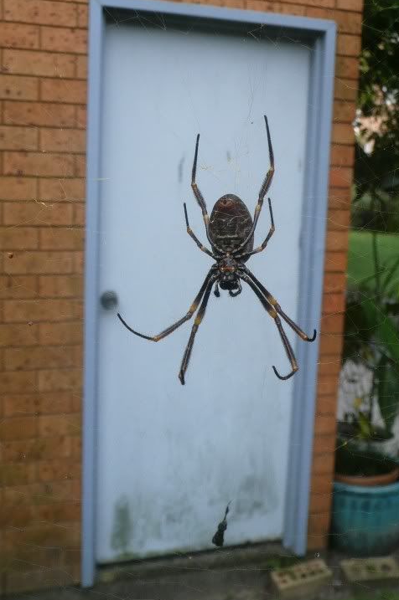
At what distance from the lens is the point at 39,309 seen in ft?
5.50

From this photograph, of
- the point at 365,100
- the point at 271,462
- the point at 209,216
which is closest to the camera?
the point at 209,216

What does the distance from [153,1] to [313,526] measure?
1.74m

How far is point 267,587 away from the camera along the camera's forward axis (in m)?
1.91

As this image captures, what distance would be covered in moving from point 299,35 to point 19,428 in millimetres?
1390

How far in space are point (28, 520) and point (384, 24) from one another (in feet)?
6.16

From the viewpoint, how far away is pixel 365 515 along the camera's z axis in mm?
2011

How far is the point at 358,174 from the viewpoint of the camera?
5.65ft

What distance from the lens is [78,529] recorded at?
187cm

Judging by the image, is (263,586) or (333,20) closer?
(333,20)

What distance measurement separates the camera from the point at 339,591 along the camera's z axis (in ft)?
6.24

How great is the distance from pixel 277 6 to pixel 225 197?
595 millimetres

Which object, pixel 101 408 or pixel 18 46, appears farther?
pixel 101 408

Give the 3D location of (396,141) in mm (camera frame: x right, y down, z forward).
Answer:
(637, -512, 1795)

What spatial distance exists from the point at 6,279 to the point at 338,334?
40.7 inches

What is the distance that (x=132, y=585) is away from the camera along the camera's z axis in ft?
6.25

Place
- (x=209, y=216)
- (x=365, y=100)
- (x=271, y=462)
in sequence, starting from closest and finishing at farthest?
(x=209, y=216), (x=365, y=100), (x=271, y=462)

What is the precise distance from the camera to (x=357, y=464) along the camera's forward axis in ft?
6.96

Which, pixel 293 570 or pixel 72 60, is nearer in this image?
pixel 72 60

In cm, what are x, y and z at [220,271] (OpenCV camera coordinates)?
(6, -8, 147)

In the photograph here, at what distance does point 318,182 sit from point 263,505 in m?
1.12

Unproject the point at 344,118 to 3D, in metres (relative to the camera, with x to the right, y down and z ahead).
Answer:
(0.43, -0.53, 1.63)

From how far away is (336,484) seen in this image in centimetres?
202
